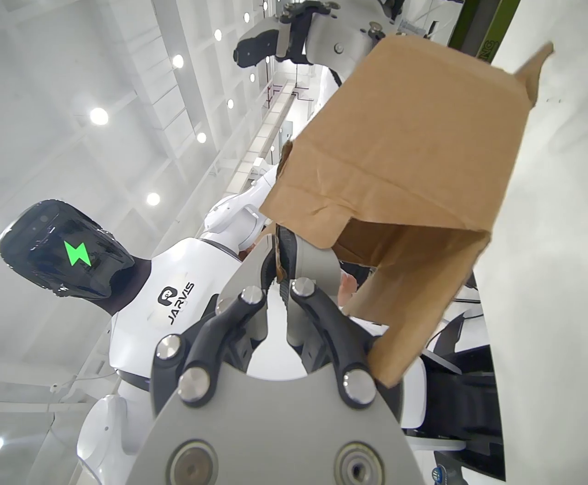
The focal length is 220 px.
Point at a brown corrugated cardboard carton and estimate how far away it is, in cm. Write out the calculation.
Location: (397, 177)
Endpoints: (311, 121), (491, 228)
Size in the image = √((491 - 311)² + (228 - 121)²) = 209 px
True size ≈ 7.8 cm
Distance = focal length · true size / size in the image = 220 · 7.8 / 209 = 8.2 cm
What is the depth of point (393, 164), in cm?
7.8
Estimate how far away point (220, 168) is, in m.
5.574
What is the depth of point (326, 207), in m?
0.085
